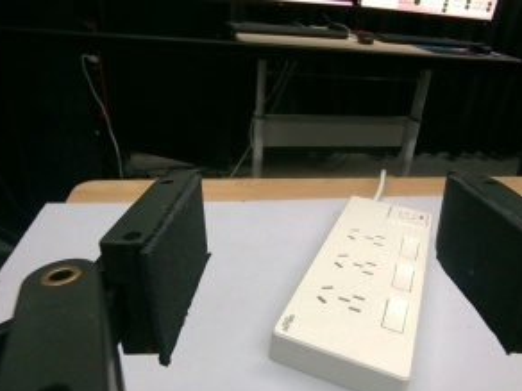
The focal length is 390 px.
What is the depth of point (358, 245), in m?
0.335
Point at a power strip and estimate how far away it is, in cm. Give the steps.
Pixel: (363, 288)
Edges: (308, 271), (419, 313)
Span in the image = sqrt((419 - 308)^2 + (313 - 271)^2) = 119 px
True span: about 8.4 cm
Distance from the camera = focal length * true span / span in the image = 390 * 8.4 / 119 = 27.5 cm
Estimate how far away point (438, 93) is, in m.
2.355
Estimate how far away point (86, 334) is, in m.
0.058
